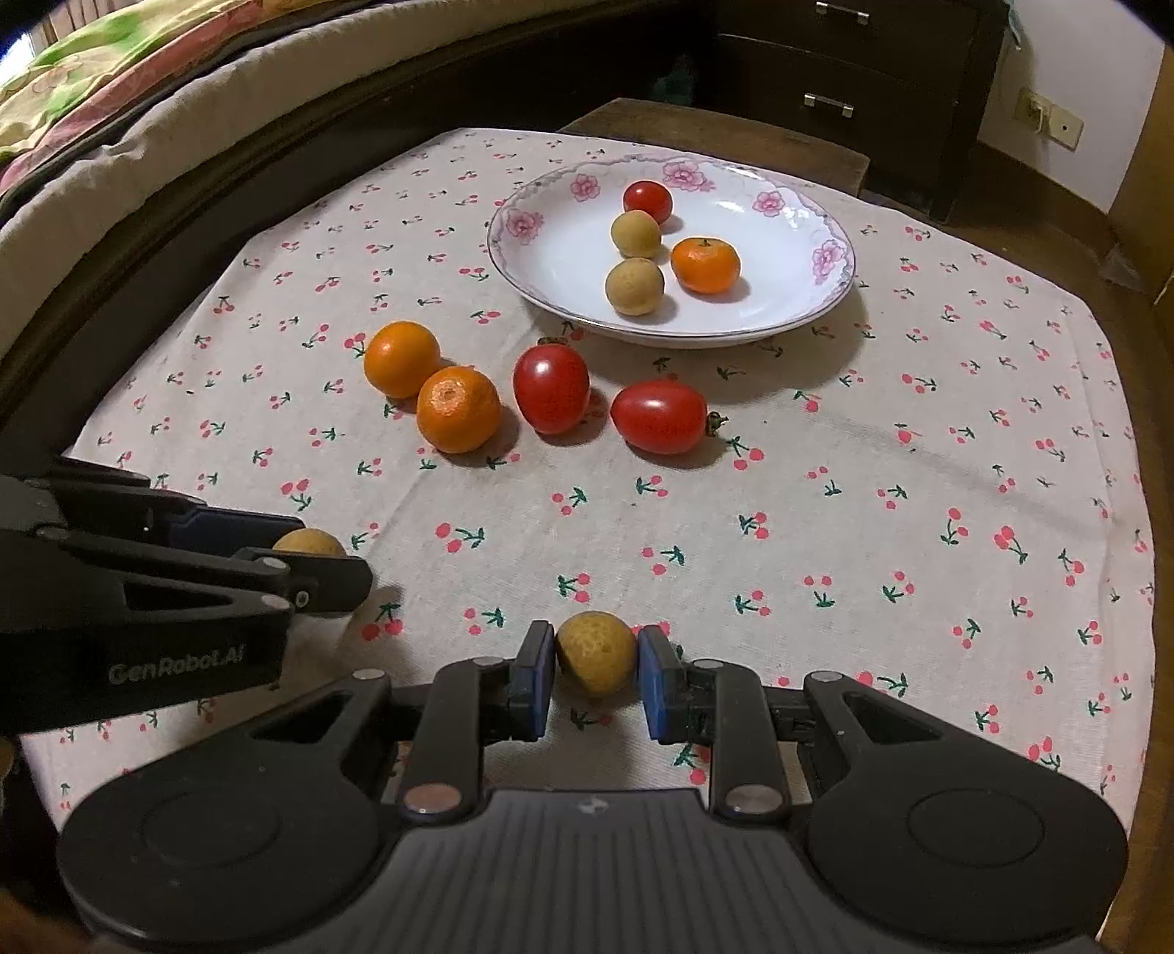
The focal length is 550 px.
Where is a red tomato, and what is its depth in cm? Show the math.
Position in the image: (552, 385)
Edges: (551, 343), (551, 434)
Size in pixels = 434 - 343 = 91 px
Real size: about 3.6 cm
Depth = focal length * real size / size in pixels = 550 * 3.6 / 91 = 21.8 cm
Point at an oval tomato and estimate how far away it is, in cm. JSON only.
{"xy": [646, 194], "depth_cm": 27.3}
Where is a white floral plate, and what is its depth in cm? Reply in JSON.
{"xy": [552, 246], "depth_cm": 27.6}
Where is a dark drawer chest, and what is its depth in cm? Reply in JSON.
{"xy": [813, 87], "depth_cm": 71.3}
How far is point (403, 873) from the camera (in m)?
0.044
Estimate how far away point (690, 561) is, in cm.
19.1
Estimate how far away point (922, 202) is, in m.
0.791
